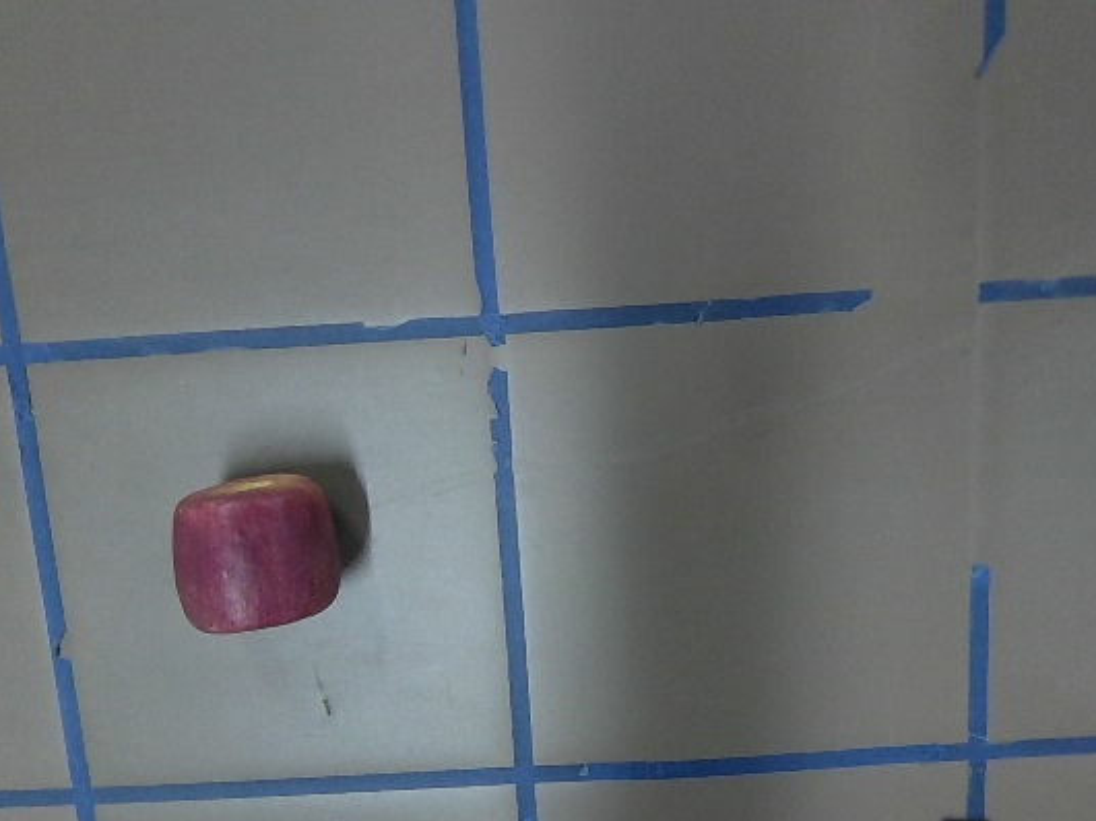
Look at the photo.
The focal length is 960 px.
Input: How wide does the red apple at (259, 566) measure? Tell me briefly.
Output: 0.071 metres or so.
